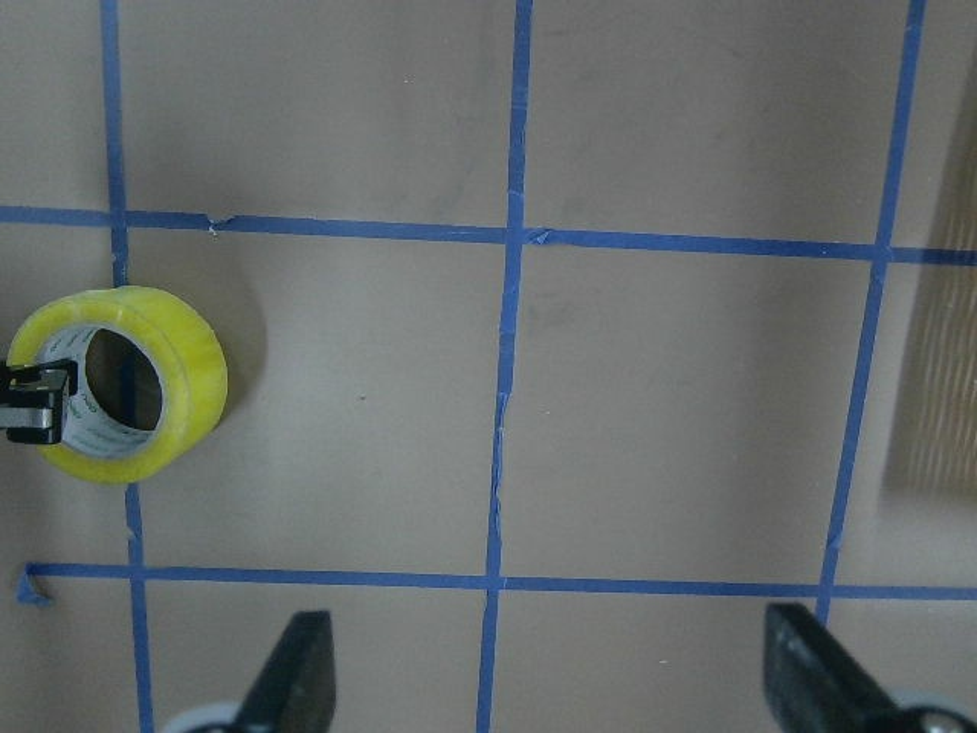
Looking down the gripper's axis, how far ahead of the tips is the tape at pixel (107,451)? 0.267 m
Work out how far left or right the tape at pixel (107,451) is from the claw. 0.245 m to the left
